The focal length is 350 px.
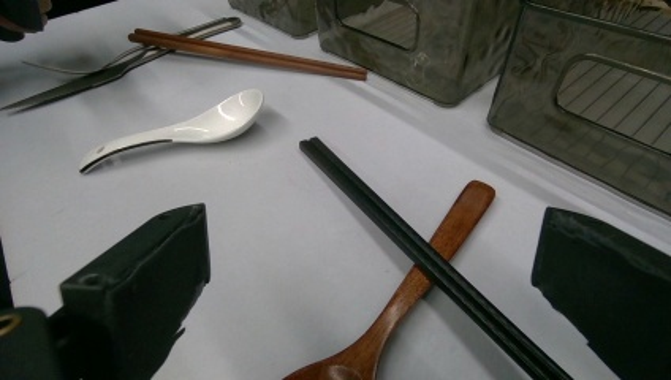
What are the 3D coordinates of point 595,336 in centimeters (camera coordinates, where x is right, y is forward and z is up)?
(5.5, 7.2, -3.1)

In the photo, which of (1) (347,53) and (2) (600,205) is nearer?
(2) (600,205)

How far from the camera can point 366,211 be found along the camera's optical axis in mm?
184

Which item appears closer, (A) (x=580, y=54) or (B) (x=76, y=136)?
(A) (x=580, y=54)

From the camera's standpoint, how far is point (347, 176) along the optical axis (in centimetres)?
19.9

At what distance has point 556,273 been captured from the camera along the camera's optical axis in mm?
80

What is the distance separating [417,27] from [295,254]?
0.538 feet

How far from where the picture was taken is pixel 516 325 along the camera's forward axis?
14.1 centimetres

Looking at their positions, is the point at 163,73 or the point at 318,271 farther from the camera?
the point at 163,73

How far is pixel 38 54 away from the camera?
0.376 meters

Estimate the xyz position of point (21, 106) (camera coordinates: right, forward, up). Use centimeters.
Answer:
(-27.4, 29.9, 7.3)

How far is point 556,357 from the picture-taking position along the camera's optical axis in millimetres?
132

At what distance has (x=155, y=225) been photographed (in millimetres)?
73

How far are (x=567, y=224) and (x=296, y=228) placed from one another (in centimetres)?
13.2

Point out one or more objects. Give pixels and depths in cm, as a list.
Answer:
- wooden spoon [412, 292]: 14.9 cm

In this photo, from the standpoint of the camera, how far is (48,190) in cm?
22.8

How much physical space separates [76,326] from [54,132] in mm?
295

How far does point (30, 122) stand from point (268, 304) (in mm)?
281
